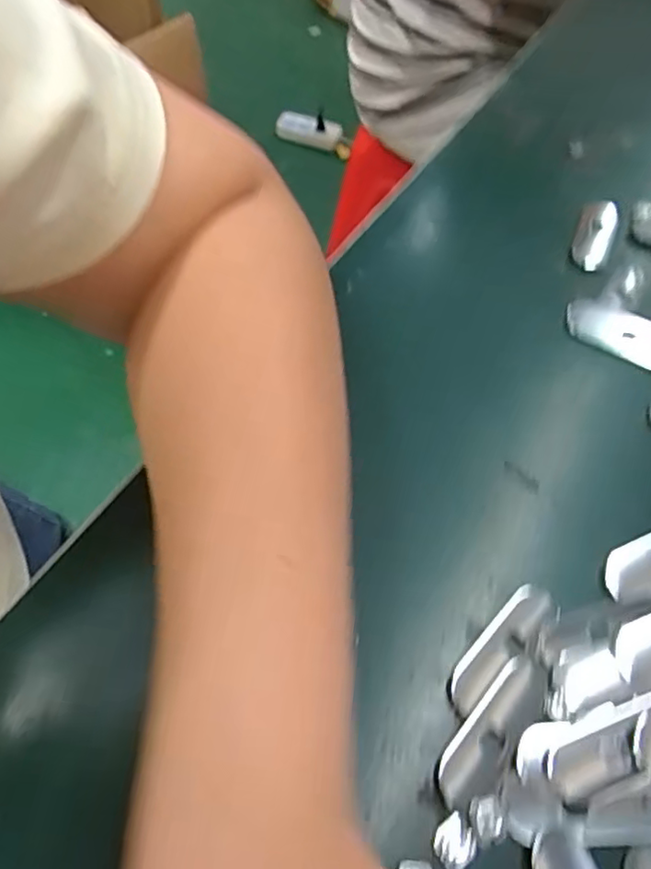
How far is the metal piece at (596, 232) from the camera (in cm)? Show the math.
Endpoints: (606, 201), (583, 272)
Actual span ≈ 4.0 cm
Apparent span = sqrt((606 - 583)^2 + (272 - 201)^2) = 75 px
Focal length ≈ 600 px
Depth = focal length * actual span / apparent span = 600 * 4.0 / 75 = 32.0 cm
